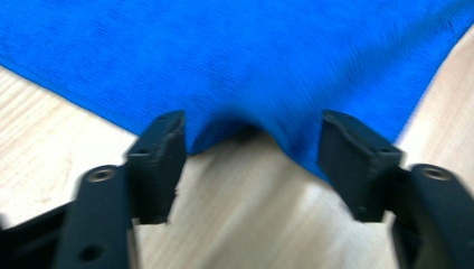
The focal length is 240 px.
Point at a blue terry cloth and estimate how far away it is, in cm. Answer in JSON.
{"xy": [254, 63], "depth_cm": 12.9}
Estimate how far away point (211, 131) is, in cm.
10.9
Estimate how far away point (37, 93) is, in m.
0.133
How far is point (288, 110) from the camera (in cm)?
11.3
